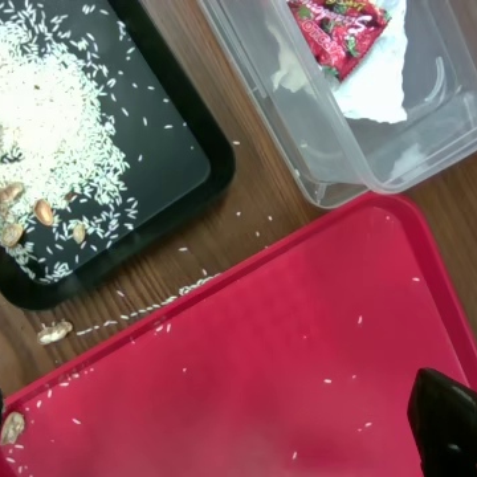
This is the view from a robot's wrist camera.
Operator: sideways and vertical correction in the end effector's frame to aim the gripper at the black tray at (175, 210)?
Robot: You'd move 2.3 cm left and 5.6 cm down.
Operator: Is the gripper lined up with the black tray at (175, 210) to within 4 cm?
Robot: no
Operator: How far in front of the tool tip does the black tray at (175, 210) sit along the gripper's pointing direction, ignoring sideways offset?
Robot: The black tray at (175, 210): 24.5 cm.
